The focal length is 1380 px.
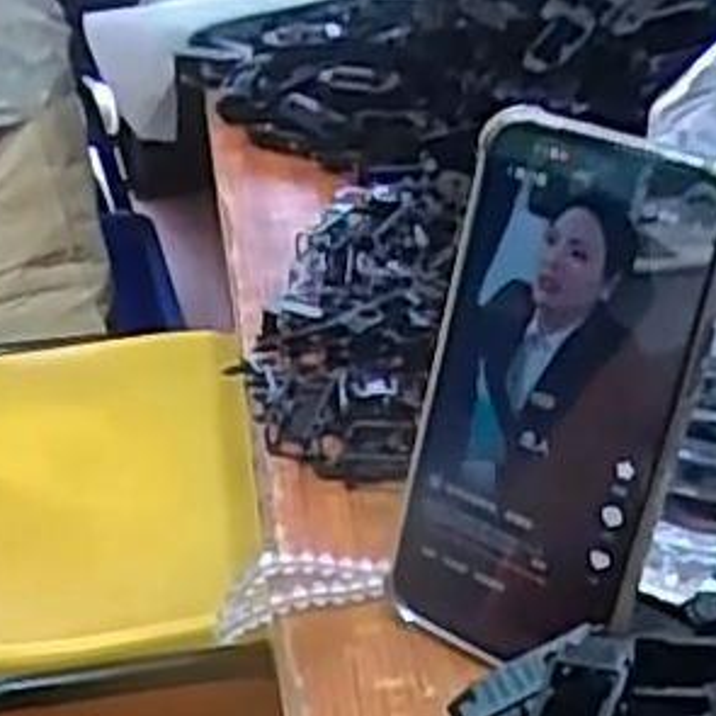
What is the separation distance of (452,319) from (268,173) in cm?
37.5

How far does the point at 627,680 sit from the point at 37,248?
0.870 metres

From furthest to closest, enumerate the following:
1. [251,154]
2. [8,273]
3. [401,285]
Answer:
[8,273] → [251,154] → [401,285]

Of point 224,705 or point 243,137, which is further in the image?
point 243,137

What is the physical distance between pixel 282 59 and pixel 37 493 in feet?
1.014

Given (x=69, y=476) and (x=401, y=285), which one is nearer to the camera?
(x=401, y=285)

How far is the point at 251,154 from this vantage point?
798mm

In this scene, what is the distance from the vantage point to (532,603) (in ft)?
1.418

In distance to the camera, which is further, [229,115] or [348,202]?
[229,115]

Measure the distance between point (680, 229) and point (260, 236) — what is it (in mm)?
347

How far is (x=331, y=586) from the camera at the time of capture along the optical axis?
472mm

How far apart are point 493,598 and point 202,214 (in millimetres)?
1475

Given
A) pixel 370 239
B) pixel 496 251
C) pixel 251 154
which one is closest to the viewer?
pixel 496 251

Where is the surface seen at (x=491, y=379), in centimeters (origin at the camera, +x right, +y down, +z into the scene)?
(4.0, 0.7, 42.4)

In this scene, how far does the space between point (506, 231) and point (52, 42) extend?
83.2cm

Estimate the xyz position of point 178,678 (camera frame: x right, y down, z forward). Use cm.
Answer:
(-9.4, 16.7, 70.8)

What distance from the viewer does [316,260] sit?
65.7 cm

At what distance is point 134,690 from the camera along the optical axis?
705 millimetres

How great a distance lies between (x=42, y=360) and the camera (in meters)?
0.939

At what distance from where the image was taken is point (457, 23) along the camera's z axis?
0.800 metres

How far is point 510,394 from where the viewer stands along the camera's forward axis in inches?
16.60

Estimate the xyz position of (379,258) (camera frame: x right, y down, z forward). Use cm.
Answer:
(1.0, -4.7, 66.0)

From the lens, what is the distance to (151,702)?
0.710 m
